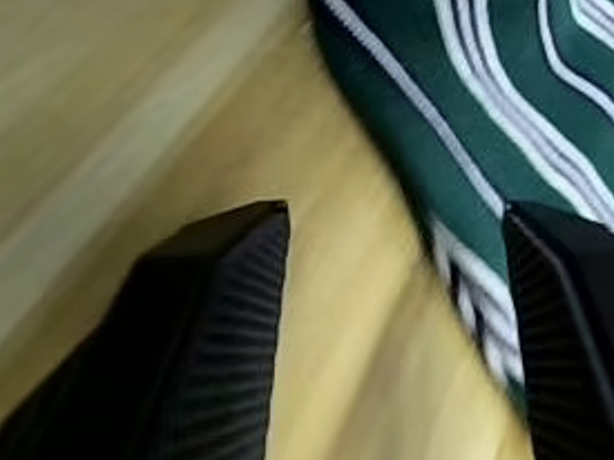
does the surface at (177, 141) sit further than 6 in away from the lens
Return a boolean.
False

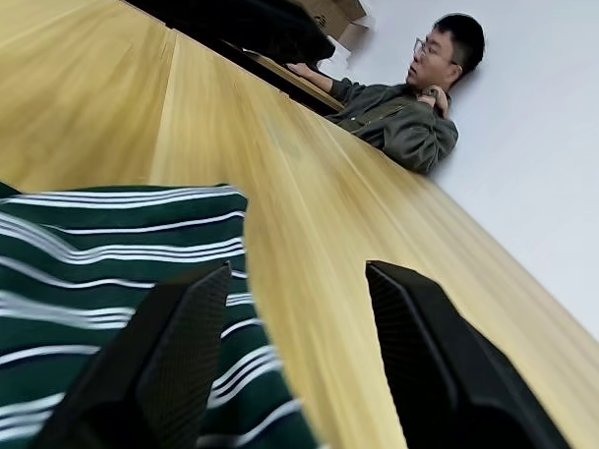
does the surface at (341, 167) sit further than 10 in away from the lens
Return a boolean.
True

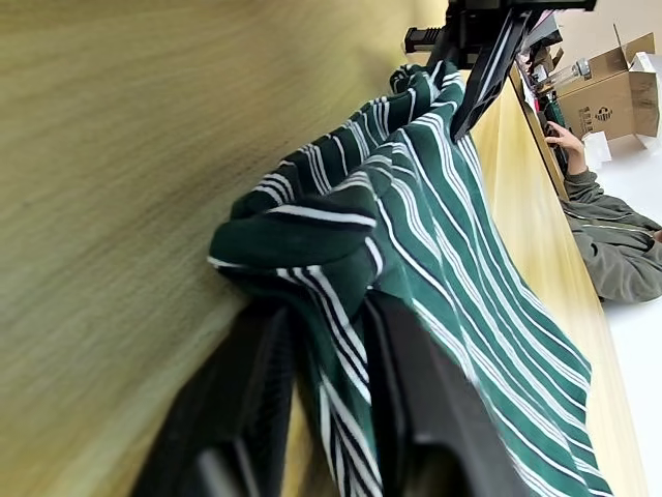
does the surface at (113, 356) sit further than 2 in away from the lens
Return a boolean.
True

